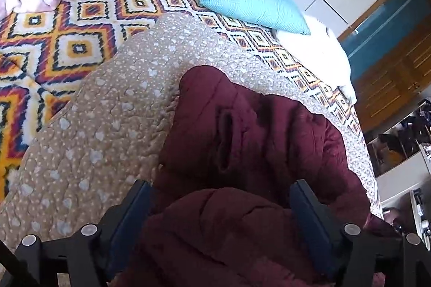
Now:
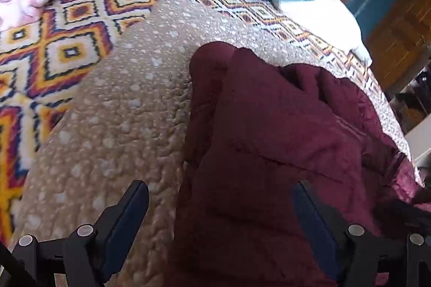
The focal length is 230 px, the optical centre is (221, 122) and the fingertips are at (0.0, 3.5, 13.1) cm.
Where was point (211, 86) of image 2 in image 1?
[194, 103]
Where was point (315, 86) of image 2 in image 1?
[286, 119]
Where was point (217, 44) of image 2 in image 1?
[208, 67]
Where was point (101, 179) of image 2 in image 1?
[89, 165]
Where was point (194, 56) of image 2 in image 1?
[186, 73]
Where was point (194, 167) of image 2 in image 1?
[167, 170]
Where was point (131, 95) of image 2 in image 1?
[125, 98]
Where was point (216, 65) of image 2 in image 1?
[203, 85]
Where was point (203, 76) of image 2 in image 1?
[190, 93]
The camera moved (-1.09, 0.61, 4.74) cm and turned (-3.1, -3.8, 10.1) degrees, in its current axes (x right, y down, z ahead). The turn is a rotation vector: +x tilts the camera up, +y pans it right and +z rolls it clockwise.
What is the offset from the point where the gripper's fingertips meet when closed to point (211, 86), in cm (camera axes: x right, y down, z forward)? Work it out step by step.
In image 1: (194, 103)
Lens distortion: small
Without the rotation = (194, 103) rotated by (3.1, 3.8, -10.1) degrees = (205, 94)
Disparity in y = 94 - 86 = 8 px, too small to triangulate
Estimated depth ≈ 25.9 cm
Right of the camera = (x - centre x) * depth / focal length = (211 - 221) * 25.9 / 230 = -1.1 cm
Down from the camera = (y - centre y) * depth / focal length = (86 - 122) * 25.9 / 230 = -4.1 cm
From the fingertips = (right, down, depth) - fingertips = (-1.1, -4.1, 25.9) - (0.0, 3.5, 13.1) = (-1.1, -7.6, 12.8) cm
Is that point where the fingertips would close? no
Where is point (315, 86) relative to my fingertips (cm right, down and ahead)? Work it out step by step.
In image 1: (286, 119)
Lens distortion: too large to triangulate
Estimated depth ≈ 32.6 cm
Right of the camera ≈ 14.3 cm
Down from the camera ≈ -5.5 cm
From the fingertips = (right, down, depth) - fingertips = (14.3, -5.5, 32.6) - (0.0, 3.5, 13.1) = (14.3, -9.0, 19.5) cm
Is that point where the fingertips would close? no
